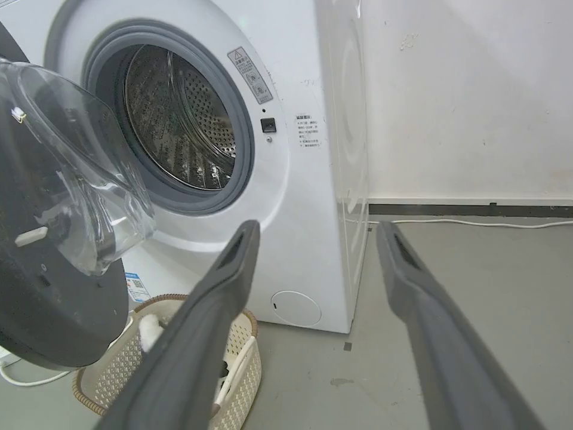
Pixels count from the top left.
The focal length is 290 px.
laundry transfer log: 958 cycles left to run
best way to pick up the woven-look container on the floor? Grip it by the rim and lift it level so nothing inside spills out.
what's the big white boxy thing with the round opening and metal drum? a front-load washing machine
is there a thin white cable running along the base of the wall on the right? yes, there is
Can you tell how far the door near (2,269) is from the camera? ~23.5 cm.
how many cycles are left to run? 958 cycles
Depth estimate for the surface at (378,285), please. ~77.0 cm.
